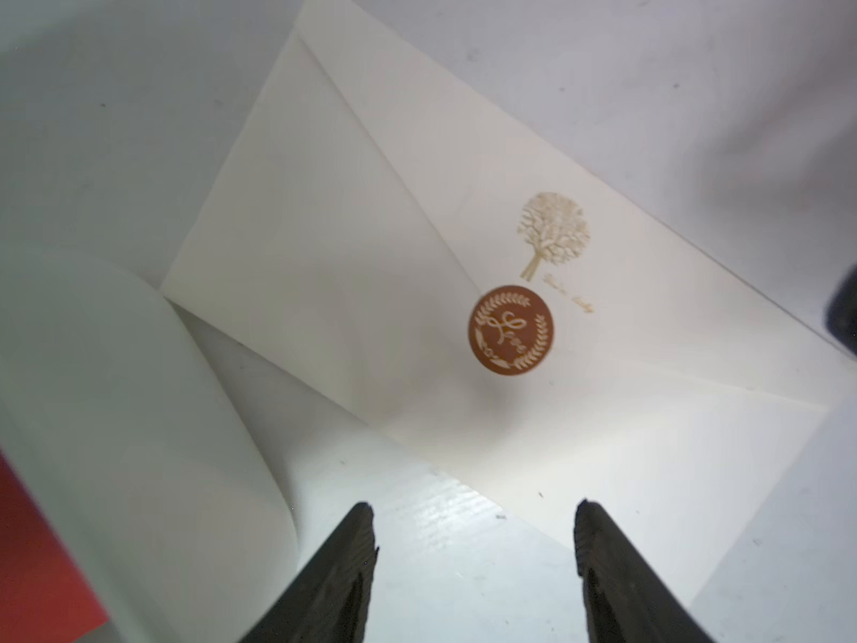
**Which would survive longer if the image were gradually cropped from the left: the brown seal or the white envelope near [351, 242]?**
The brown seal

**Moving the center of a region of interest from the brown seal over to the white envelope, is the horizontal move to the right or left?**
Left

